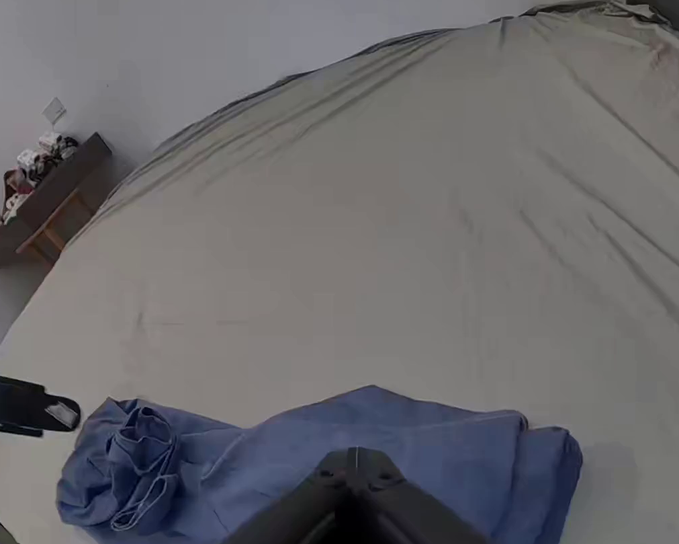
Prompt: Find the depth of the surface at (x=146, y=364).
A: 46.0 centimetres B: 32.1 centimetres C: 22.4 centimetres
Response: A

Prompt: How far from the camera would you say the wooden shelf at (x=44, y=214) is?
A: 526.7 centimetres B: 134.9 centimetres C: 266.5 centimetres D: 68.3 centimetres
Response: B

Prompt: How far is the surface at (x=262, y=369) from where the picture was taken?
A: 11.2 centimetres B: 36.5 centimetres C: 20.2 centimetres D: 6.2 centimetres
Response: B

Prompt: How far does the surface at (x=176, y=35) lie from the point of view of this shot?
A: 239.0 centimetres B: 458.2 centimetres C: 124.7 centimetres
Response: C

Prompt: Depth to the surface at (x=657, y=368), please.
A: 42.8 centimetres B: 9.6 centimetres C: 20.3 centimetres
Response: C

